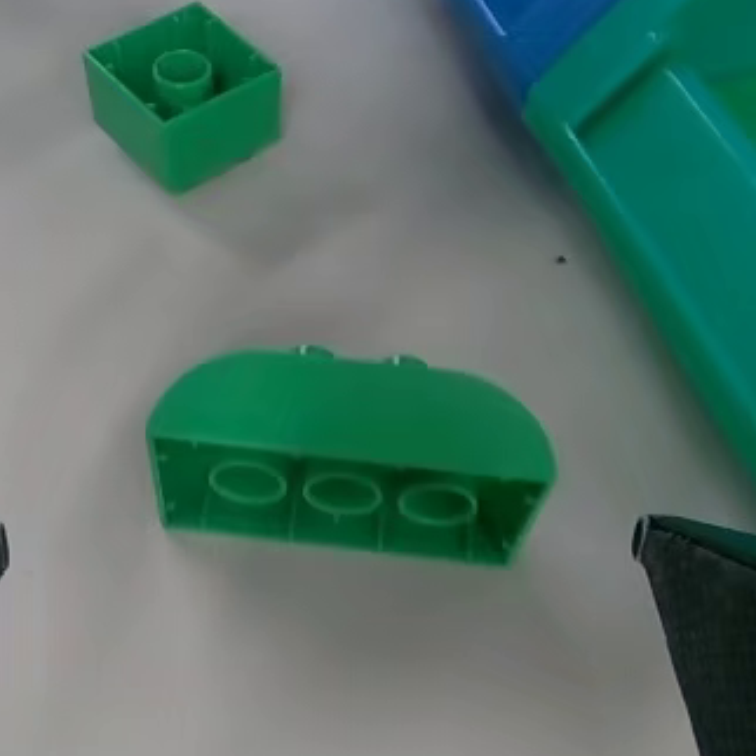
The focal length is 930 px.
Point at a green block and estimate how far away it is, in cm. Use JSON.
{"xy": [184, 90], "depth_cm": 20.8}
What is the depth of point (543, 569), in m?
0.168
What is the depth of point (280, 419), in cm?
15.2
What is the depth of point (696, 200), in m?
0.156
